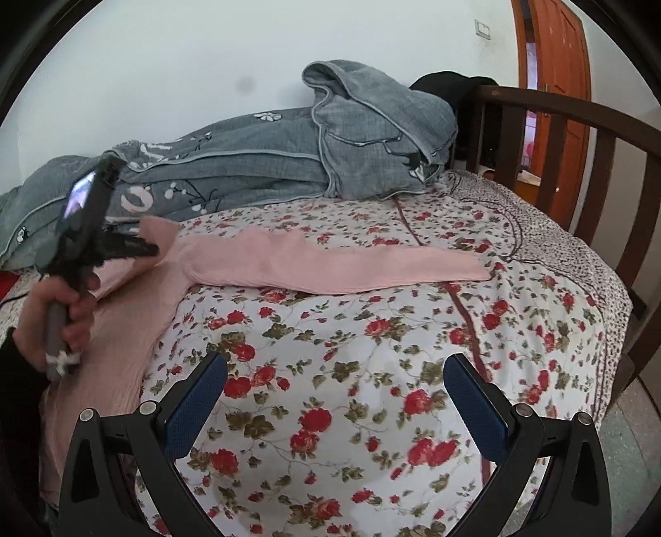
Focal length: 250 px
The floral bedsheet at [331, 372] and point [297, 263] differ in depth, and the closer of them is the floral bedsheet at [331, 372].
From the viewpoint of this photo, point [550, 332] is 184 millimetres away.
The grey quilt at [269, 165] has a depth from the camera of 477 millimetres.
The estimated depth of point [367, 295] from the camera is 251 millimetres.
